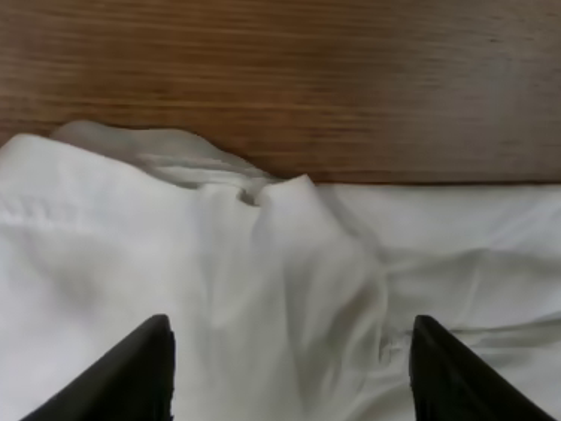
Q1. Does the TCP fall short of the white fabric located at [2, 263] after 7 cm along its heading?
A1. no

Q2. Which way must you shift to be aligned with the white fabric: left or right?
A2. left

